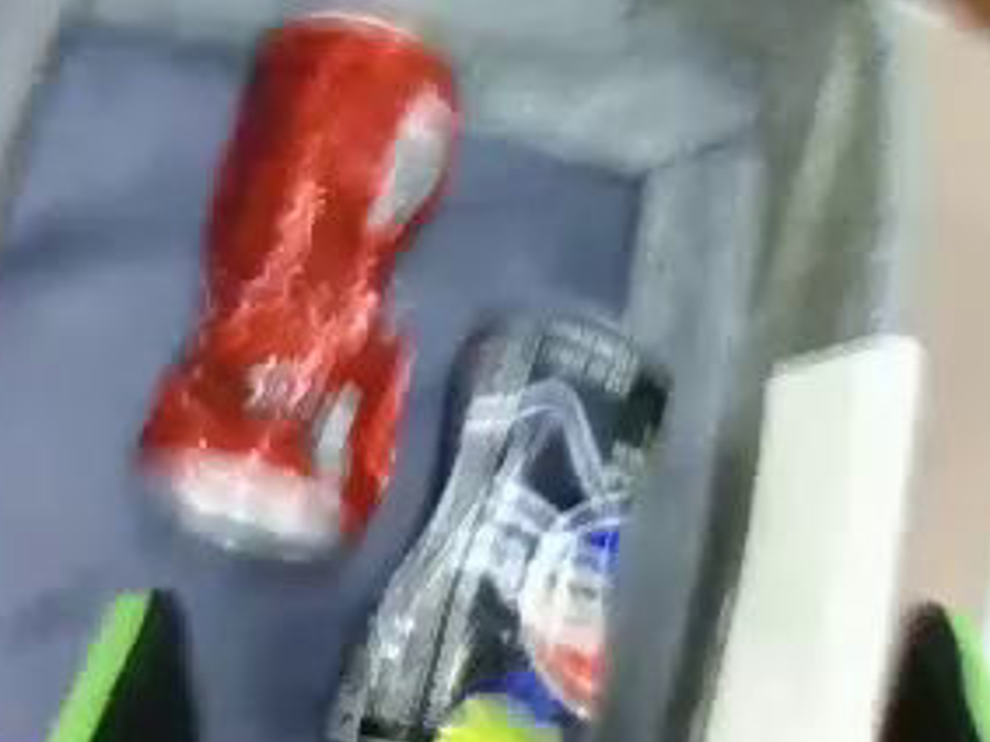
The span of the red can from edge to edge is 44 mm.
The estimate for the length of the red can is 126 mm.
